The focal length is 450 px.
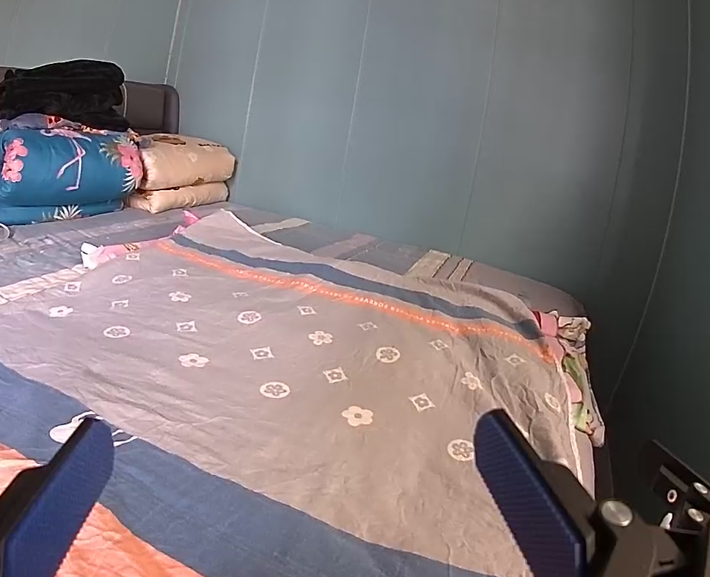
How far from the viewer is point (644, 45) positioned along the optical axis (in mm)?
1374

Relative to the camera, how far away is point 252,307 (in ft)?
2.974

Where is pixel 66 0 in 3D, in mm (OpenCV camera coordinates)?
(-1366, -1458, 1552)

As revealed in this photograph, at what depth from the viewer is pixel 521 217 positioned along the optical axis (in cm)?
176.4

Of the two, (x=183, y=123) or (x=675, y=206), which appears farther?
(x=183, y=123)

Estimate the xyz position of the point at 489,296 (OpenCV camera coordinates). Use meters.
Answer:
(0.341, 0.019, 1.108)

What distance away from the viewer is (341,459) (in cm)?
53.7

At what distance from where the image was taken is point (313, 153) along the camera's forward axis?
2092 mm

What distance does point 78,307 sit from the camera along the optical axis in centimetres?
77.3

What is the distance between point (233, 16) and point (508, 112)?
155.9 cm

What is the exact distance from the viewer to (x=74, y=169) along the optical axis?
4.243ft

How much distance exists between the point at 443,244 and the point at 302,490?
157.9cm

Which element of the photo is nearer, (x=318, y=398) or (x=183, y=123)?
(x=318, y=398)

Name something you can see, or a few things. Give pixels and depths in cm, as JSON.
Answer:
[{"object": "bed", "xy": [263, 381], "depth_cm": 68.6}]

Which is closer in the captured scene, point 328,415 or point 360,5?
point 328,415

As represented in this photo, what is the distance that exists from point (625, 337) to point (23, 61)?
116.58 inches

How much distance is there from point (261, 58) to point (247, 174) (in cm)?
63.2

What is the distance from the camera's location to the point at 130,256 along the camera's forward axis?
1014 mm
